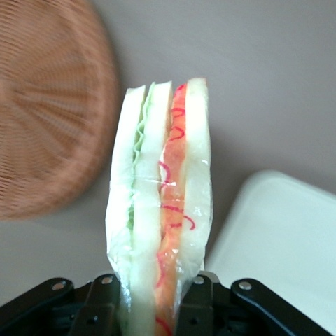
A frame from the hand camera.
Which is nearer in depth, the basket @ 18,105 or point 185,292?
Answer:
Point 185,292
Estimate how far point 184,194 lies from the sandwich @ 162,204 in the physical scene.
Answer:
1.1 cm
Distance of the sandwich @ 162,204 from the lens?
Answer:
12.0 cm
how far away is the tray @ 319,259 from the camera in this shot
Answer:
32.3 cm
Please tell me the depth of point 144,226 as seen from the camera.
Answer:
11.6 cm
